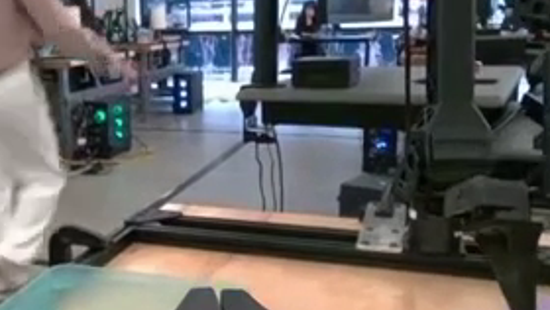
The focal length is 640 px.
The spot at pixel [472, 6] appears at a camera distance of 704 millimetres.
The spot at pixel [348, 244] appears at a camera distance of 775 millimetres.
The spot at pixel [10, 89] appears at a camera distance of 2072 millimetres.
